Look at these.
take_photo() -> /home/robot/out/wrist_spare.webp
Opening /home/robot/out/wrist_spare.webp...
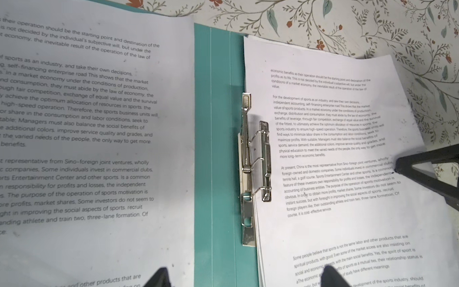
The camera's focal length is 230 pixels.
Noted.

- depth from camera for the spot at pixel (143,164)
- 0.191m
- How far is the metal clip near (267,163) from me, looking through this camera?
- 0.202m
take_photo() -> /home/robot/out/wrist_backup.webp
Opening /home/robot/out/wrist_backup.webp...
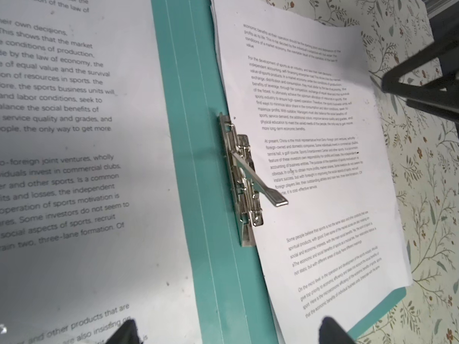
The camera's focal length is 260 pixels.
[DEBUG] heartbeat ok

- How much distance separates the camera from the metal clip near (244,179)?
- 0.199m
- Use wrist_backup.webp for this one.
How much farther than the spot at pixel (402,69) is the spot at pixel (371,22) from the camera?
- 0.171m
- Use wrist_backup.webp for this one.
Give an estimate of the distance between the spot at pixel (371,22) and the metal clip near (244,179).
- 0.367m
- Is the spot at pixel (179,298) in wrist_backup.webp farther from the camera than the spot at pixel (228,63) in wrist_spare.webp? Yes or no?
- no
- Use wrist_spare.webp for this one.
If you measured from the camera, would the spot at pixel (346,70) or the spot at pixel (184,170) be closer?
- the spot at pixel (184,170)
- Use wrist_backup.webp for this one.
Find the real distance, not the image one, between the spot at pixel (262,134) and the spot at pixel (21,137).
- 0.165m
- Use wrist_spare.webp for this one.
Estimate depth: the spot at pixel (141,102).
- 0.201m
